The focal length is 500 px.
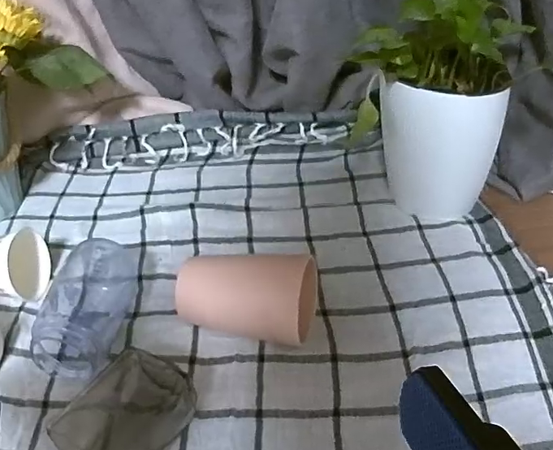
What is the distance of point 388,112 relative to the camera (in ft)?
1.584

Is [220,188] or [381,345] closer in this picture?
[381,345]

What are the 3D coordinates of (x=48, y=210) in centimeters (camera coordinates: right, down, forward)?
(-28.3, -1.8, 57.7)

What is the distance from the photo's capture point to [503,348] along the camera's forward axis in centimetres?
38.8

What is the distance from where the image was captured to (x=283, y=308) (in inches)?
14.43

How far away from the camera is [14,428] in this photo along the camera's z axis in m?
0.336

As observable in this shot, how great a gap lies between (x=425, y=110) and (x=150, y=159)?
37.6 centimetres

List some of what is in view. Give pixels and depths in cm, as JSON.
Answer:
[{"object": "pink cup", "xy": [246, 309], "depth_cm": 38.0}]

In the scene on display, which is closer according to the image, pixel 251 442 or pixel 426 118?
pixel 251 442

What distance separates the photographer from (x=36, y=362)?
1.285 feet

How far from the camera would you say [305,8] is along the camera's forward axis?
1.715ft

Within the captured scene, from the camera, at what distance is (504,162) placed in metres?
0.568

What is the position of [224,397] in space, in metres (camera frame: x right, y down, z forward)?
(-0.037, 0.132, 0.367)

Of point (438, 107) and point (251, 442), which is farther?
point (438, 107)

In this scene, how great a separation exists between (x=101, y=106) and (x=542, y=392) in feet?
2.088

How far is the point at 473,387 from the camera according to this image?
0.361 m

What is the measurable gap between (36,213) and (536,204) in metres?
0.620

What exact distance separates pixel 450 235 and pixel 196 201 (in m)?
0.282
